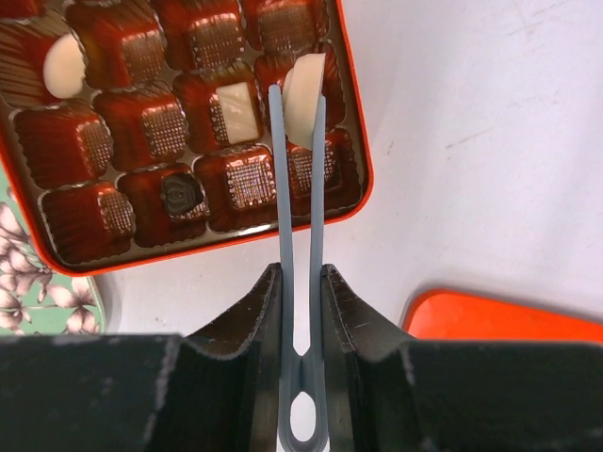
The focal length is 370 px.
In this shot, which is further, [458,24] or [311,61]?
[458,24]

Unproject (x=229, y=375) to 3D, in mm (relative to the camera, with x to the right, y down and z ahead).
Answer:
(-10, 19, 46)

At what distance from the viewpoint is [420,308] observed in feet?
0.843

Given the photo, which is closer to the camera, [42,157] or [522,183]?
[42,157]

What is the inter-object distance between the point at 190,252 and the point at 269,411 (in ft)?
0.443

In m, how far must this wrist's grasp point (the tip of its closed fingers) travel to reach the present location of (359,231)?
0.110

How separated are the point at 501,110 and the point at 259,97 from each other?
156mm

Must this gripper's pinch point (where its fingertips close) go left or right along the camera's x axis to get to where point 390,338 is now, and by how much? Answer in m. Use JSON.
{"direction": "right", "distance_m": 0.018}

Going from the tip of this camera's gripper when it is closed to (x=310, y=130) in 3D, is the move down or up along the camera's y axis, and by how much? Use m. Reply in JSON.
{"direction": "up", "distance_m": 0.058}

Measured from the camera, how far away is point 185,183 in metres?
0.226

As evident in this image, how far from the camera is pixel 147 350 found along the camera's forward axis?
34mm

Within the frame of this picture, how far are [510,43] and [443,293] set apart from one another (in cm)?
16.7

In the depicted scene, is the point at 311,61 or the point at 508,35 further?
the point at 508,35

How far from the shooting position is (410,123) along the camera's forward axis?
0.781 feet

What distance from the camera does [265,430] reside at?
0.247 feet

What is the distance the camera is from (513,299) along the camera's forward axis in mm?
263

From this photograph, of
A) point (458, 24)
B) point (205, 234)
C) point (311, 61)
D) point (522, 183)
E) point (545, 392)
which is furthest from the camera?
point (522, 183)

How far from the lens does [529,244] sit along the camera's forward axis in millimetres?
255

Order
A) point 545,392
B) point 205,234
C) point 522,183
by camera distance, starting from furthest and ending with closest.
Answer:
point 522,183 → point 205,234 → point 545,392

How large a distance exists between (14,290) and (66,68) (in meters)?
0.157

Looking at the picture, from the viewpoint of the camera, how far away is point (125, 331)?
0.265 metres

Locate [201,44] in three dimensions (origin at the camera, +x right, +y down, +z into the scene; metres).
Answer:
(-0.063, -0.110, 0.219)

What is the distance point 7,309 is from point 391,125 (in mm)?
295

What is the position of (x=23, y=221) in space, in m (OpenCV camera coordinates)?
(-0.189, -0.004, 0.244)

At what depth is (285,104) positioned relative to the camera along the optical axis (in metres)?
0.154

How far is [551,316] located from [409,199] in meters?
0.135

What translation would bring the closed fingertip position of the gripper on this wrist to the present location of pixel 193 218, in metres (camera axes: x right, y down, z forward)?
(-0.069, -0.023, 0.081)
